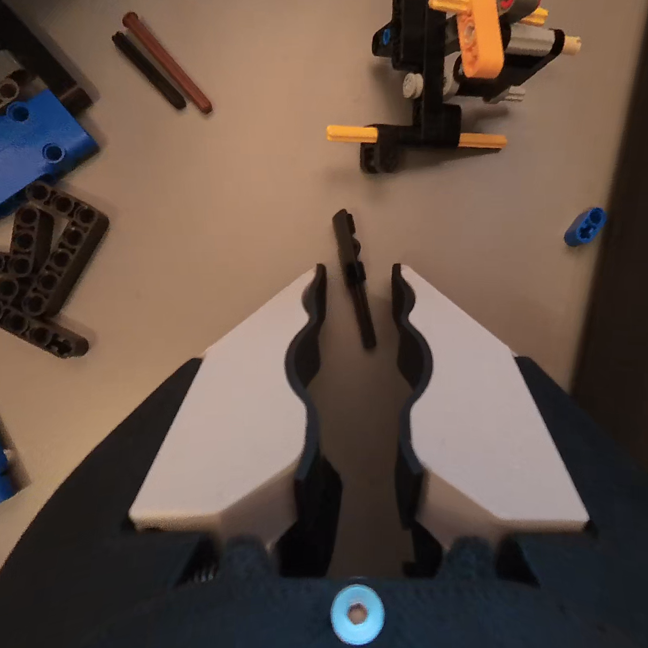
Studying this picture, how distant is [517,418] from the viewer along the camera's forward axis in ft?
0.250

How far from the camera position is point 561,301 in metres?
0.159

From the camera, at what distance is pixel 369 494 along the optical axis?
0.506 feet

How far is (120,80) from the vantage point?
6.11 inches

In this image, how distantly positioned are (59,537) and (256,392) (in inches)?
1.44

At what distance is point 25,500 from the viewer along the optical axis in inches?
5.93

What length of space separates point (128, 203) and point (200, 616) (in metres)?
0.138

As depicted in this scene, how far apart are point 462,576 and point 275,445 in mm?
35

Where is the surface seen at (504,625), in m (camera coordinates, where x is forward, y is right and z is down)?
(0.047, 0.021, 0.034)

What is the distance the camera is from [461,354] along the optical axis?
92 mm

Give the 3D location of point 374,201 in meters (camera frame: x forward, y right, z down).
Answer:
(0.157, 0.020, -0.046)

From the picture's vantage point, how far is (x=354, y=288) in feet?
0.504

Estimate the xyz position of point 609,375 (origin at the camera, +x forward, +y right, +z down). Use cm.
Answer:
(14.4, 10.2, 1.8)

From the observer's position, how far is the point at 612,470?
0.066 meters

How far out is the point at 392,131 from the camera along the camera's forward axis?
0.460 ft
